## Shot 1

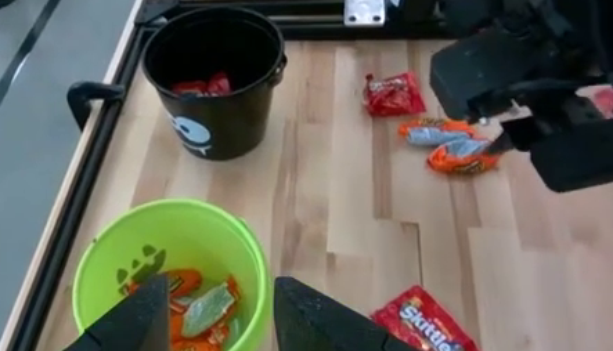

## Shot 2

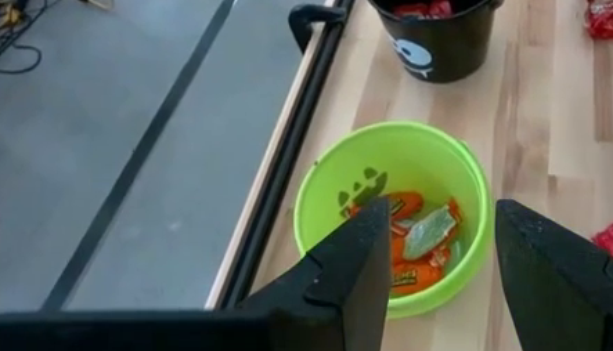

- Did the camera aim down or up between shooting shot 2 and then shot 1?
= up
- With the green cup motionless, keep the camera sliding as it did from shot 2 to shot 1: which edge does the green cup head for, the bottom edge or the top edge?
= the bottom edge
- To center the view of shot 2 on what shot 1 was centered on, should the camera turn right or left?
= right
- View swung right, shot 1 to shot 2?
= no
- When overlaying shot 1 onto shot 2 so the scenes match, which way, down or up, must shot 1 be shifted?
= up
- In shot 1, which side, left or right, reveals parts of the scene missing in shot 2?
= right
